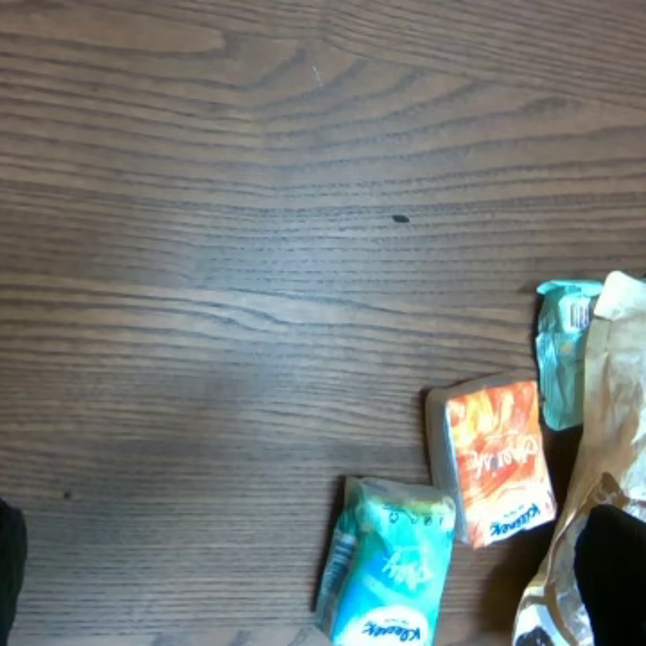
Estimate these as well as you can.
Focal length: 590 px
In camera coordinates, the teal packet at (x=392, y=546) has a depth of 26 centimetres.
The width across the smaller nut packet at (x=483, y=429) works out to 6 centimetres.
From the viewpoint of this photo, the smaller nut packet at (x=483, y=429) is 28 centimetres away.
